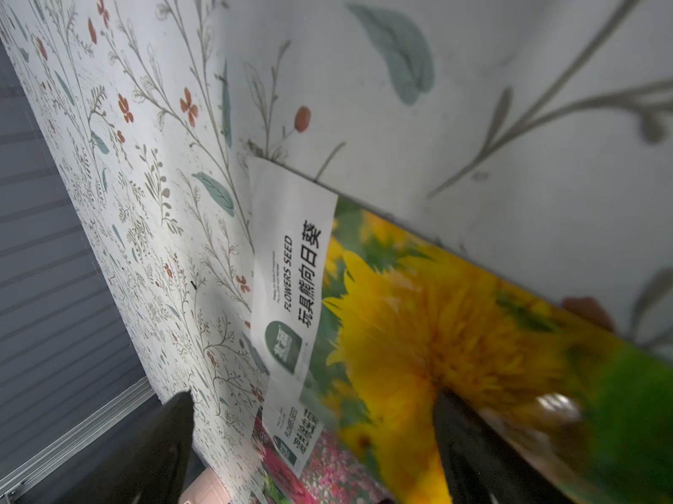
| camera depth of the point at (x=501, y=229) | 7 centimeters |
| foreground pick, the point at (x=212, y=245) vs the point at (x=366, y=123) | the point at (x=366, y=123) |
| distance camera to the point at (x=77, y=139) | 27 centimeters |
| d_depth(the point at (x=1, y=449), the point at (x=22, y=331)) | 9 centimeters |
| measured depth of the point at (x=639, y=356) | 6 centimeters |
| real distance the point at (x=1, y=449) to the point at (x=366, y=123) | 102 centimeters |
